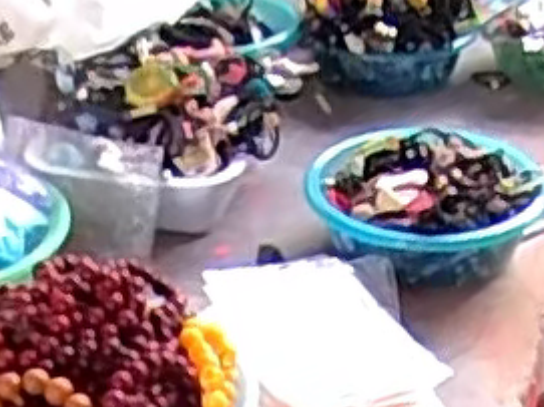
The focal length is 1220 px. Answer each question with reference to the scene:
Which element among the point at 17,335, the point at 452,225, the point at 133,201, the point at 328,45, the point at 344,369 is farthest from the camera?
the point at 328,45

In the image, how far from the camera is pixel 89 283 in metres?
0.873

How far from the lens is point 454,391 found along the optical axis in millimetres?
979

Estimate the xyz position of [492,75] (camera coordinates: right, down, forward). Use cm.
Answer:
(28.2, -16.5, 155.3)

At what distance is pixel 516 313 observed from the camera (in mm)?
1088

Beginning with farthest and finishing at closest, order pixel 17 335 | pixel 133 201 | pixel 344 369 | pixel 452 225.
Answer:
pixel 133 201
pixel 452 225
pixel 344 369
pixel 17 335

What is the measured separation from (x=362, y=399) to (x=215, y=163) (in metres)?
0.345

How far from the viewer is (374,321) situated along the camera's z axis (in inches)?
40.08

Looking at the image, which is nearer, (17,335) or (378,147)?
(17,335)

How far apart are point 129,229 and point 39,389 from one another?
40.1 centimetres

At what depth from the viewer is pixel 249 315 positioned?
3.253 ft

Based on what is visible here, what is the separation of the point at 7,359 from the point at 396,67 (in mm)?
745

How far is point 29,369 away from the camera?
2.653ft

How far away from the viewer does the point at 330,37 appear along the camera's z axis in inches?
56.68

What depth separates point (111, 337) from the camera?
0.837 metres

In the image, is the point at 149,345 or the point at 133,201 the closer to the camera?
the point at 149,345

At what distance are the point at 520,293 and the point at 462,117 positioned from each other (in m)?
0.425

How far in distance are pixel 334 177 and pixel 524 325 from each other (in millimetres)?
237

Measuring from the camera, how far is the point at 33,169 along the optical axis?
3.884ft

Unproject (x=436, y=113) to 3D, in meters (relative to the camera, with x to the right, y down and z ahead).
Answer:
(0.206, -0.113, 1.524)

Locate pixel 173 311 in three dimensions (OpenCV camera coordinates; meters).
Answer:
(-0.072, 0.080, 0.909)

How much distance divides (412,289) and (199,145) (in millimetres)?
245
